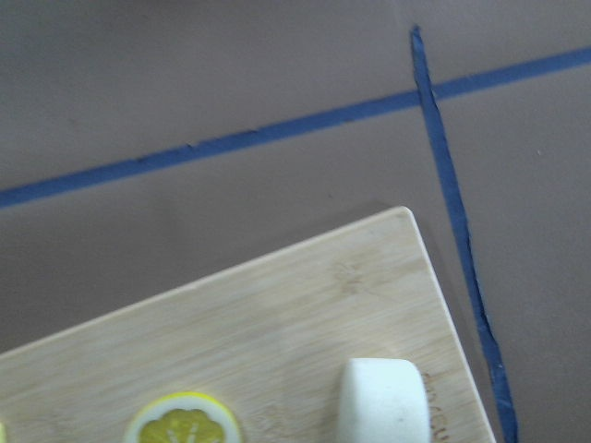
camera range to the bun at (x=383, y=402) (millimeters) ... 185
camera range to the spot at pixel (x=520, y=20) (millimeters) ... 247
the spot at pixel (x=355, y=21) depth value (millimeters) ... 244
